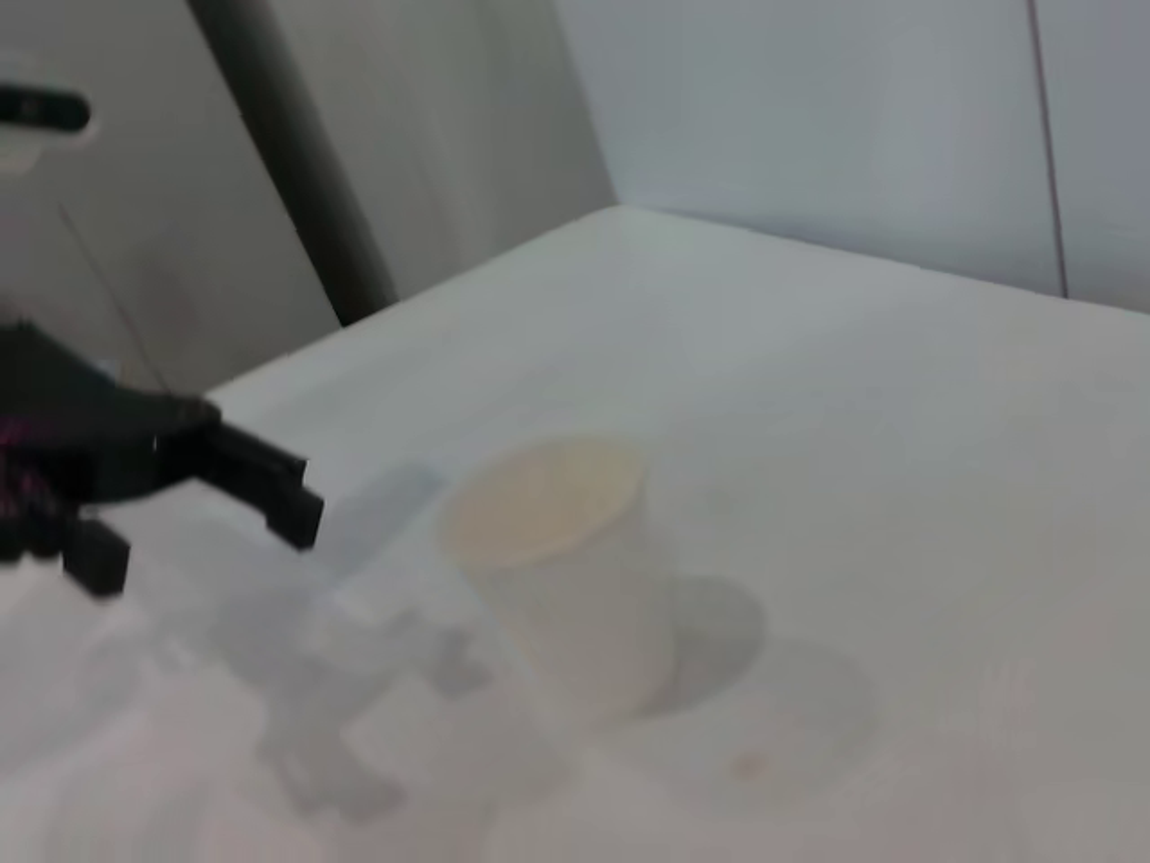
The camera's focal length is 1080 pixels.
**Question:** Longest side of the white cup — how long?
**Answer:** 9.5 cm.

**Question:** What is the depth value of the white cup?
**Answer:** 35.5 cm.

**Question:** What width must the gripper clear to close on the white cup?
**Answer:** 5.7 cm.

